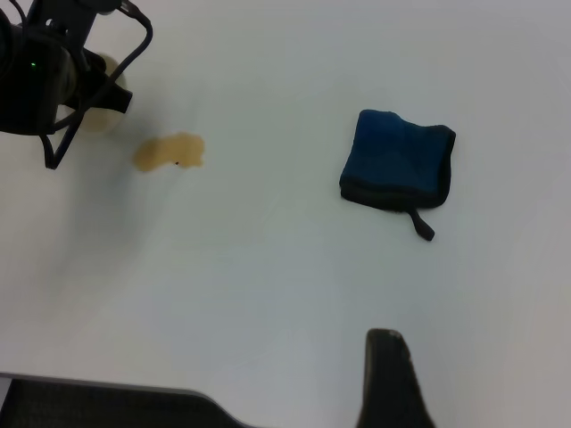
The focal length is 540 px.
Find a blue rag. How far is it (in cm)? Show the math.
Location: (397, 168)
Opposite edges: (349, 156), (448, 187)
Span in the image = √((448 - 349)² + (187 - 156)²) = 104 px
Physical span ≈ 10.3 cm
Distance from the camera = focal length × physical span / span in the image = 540 × 10.3 / 104 = 53.5 cm
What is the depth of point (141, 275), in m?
0.518
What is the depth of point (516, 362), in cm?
45.3
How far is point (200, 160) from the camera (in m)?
0.590
